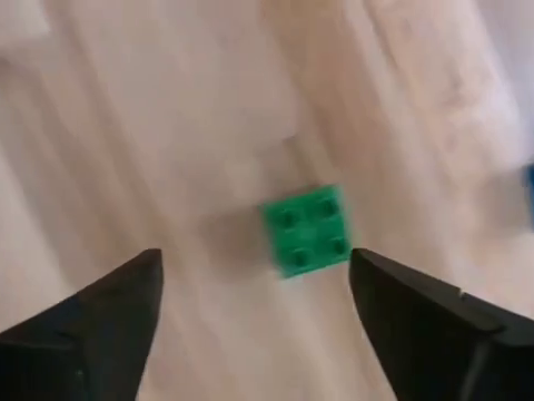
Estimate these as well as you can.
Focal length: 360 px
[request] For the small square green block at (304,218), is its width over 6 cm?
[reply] No.
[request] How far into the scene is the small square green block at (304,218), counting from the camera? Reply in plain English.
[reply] In camera coordinates, the small square green block at (304,218) has a depth of 158 mm.
